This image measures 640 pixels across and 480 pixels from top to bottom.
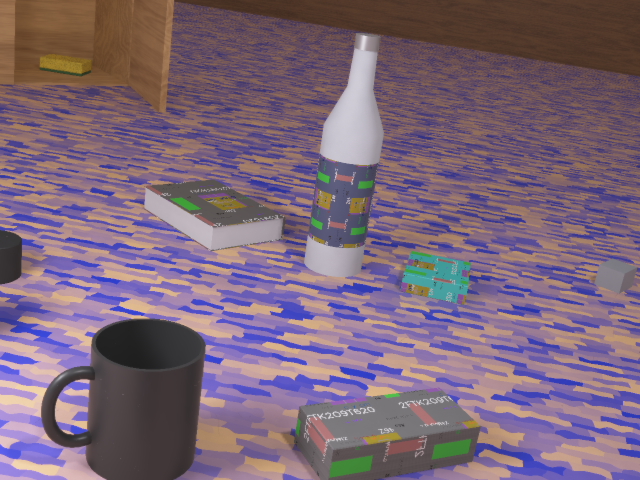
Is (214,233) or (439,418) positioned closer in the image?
(439,418)

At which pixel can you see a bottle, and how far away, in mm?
[347, 171], 1025 mm

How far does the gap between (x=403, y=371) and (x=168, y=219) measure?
459 mm

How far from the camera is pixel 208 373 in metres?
0.80

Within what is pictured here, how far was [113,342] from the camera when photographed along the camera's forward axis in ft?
2.17

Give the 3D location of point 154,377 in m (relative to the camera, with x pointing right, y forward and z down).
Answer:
(-0.118, 0.599, 0.098)

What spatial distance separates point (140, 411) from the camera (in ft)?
1.99

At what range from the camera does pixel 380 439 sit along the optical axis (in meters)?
0.67

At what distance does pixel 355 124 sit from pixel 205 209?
0.26 m

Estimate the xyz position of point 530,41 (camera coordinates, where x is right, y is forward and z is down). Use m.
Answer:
(0.986, 3.921, -0.930)

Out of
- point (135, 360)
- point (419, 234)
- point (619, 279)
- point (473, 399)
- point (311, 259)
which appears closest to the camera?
point (135, 360)

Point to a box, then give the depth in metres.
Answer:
(436, 277), 1.050 metres

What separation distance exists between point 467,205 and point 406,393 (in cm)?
77.2

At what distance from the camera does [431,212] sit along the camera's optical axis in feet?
4.58

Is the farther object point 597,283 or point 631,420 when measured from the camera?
point 597,283

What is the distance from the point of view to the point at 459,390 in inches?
32.99

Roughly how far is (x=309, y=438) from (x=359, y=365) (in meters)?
0.18

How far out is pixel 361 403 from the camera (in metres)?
0.71

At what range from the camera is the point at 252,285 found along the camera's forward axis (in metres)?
1.01
